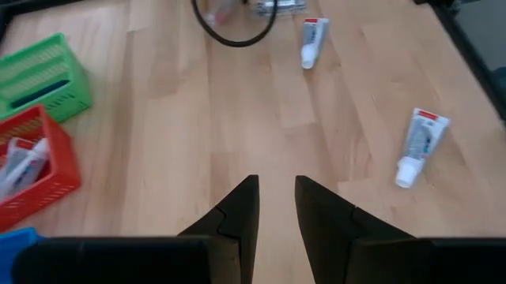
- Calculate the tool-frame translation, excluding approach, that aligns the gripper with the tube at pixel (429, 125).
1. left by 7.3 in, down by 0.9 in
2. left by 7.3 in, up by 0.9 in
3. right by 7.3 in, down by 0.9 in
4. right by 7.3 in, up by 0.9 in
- 3.
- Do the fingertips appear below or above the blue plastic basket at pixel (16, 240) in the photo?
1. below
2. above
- 2.
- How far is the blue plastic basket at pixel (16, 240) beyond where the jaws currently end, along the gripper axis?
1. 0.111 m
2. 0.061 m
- 1.
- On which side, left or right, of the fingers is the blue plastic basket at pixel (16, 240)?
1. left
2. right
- 1.
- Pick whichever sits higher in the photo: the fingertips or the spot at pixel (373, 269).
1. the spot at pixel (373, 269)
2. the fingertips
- 2.
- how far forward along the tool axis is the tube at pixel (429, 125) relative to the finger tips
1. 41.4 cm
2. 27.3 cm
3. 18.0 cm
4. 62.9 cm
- 3.
